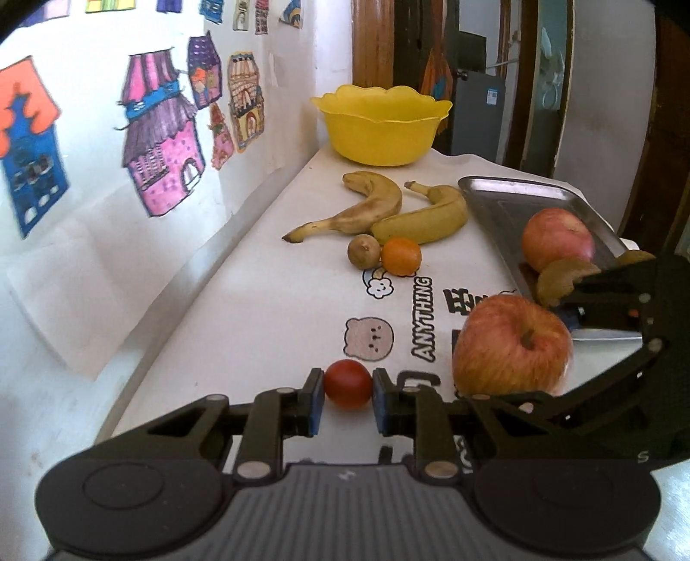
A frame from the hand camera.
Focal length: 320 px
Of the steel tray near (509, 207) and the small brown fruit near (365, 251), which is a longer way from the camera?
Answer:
steel tray
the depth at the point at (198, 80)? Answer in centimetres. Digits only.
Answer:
17.8
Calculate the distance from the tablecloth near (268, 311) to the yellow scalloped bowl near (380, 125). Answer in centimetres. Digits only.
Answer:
30.5
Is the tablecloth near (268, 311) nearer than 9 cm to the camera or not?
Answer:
no
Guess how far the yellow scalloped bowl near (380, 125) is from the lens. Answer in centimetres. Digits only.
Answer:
38.3
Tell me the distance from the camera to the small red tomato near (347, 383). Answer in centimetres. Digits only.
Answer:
14.3
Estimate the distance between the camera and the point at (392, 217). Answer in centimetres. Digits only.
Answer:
28.1
